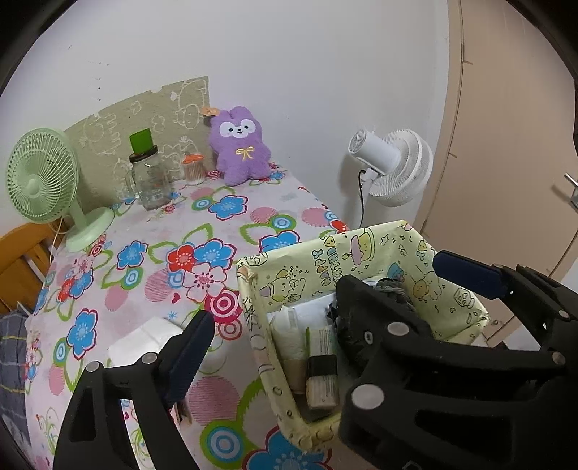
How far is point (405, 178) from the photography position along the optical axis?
22.90 inches

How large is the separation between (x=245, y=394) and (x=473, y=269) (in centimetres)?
22.6

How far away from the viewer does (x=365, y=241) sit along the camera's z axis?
22.6 cm

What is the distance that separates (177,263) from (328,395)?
11.65 inches

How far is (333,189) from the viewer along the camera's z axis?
85.4cm

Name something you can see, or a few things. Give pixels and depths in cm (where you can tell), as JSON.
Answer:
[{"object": "purple plush", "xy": [240, 145], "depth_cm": 47.3}, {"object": "beige door", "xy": [506, 145]}, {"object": "white fan", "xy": [394, 166], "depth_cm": 62.4}, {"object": "floral table", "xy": [231, 217], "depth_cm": 41.0}, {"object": "small swab jar", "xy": [193, 168], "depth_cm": 49.5}, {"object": "white tissue pack", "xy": [145, 340], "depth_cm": 17.4}]

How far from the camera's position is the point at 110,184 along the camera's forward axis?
458 mm

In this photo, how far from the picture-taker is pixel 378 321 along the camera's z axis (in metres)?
0.076

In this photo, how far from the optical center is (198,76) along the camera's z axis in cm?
40.1

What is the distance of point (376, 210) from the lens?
41.82 inches

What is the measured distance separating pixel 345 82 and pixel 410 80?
0.354m

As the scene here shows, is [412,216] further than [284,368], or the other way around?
[412,216]

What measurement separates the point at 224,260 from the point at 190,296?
0.077 metres

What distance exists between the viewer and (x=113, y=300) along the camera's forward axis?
266 mm

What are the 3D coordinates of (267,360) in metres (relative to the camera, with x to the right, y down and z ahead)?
(-0.015, 0.068, 0.129)

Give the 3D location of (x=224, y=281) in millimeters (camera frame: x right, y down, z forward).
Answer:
(-93, 41, 300)

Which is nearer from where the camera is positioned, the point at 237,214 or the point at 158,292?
the point at 158,292

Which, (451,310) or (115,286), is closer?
(451,310)
